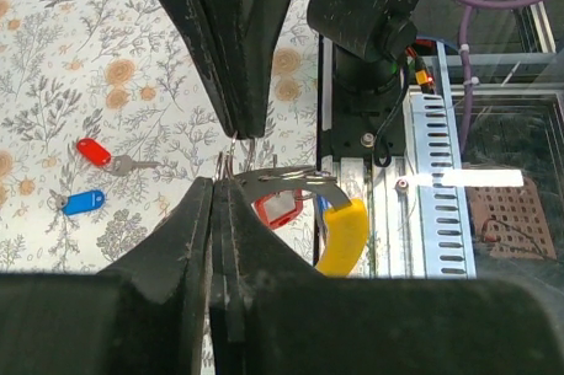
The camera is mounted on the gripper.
1. Poking the red-tagged key at (89,146) so it moves toward the image's vertical centre line: left or right side?
left
2. To check whether a tray fits between them, you run a ruler from the red-tagged key at (89,146) toward the yellow-tagged key at (346,221). Which way in the picture does it point, left or right?
right
3. Looking through the camera, which side of the yellow-tagged key at (346,221) does the solid blue tag at (86,202) sit on, right or left?
left
4. For which would a laser rangefinder at the camera measure a shorter light flight time: the yellow-tagged key at (346,221) or the solid blue tag at (86,202)?
the yellow-tagged key
